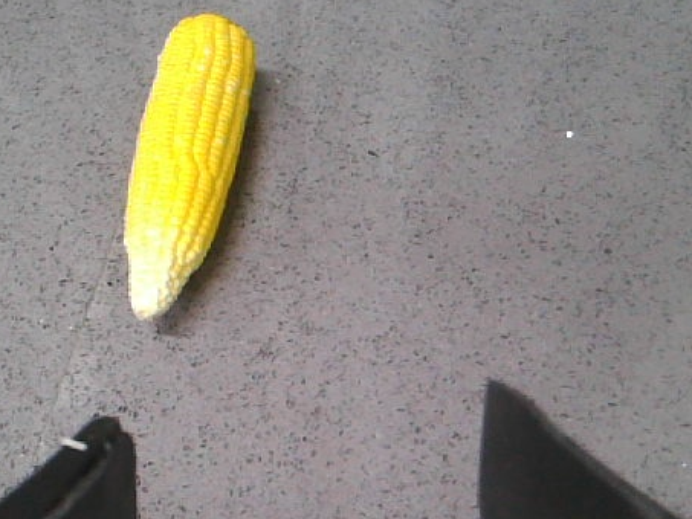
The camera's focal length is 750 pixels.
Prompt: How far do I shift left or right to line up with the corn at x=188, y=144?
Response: 5.5 cm to the left.

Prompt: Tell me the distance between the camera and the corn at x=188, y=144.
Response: 34.6 cm.

